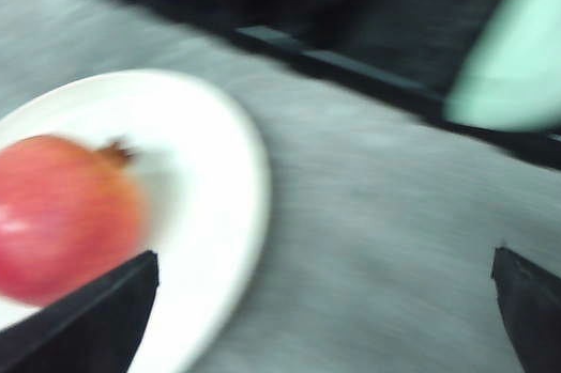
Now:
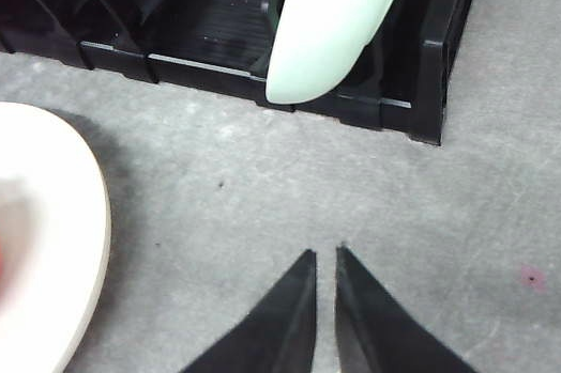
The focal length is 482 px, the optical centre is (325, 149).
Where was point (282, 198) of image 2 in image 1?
[428, 219]
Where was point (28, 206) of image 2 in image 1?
[171, 179]
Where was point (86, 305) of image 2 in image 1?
[228, 291]
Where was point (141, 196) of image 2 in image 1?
[281, 189]
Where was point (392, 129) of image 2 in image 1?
[556, 168]
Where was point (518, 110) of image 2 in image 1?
out of view
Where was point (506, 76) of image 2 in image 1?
out of view
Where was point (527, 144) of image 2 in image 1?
out of view
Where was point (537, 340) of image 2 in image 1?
out of view
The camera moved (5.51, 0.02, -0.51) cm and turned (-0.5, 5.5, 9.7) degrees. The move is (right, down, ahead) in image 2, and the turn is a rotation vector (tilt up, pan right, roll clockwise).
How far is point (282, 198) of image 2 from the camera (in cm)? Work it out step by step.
In image 1: (428, 219)
Lens distortion: small
Without the rotation = (428, 219) rotated by (0.5, -5.5, -9.7) degrees = (390, 199)
Parallax in x = 390 − 282 = 108 px
Pixels from centre = 390 − 325 = 65 px
Depth = (focal length × move right − pixels from centre × move ahead) ÷ parallax = (482 × 5.51 − 65 × (-0.51)) ÷ 108 = (2655.82 − (-33.15)) ÷ 108 = 2688.97 ÷ 108 = 24.9 cm
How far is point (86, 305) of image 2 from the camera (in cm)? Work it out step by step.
In image 1: (228, 291)
Lens distortion: small
Without the rotation = (228, 291) rotated by (0.5, -5.5, -9.7) degrees = (205, 308)
Parallax in x = 205 − 86 = 119 px
Pixels from centre = 205 − 325 = -120 px
Depth = (focal length × move right − pixels from centre × move ahead) ÷ parallax = (482 × 5.51 − (-120) × (-0.51)) ÷ 119 = (2655.82 − 61.2) ÷ 119 = 2594.62 ÷ 119 = 21.8 cm
